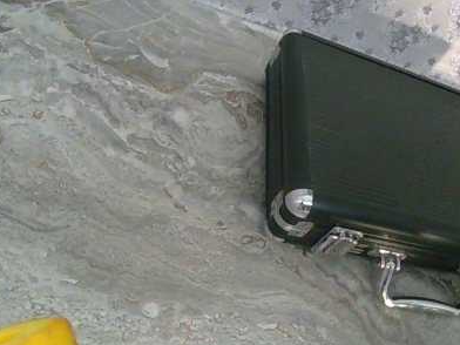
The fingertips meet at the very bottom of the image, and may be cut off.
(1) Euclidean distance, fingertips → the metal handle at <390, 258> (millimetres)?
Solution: 294
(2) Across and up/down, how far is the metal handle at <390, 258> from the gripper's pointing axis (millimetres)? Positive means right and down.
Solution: [71, 156]
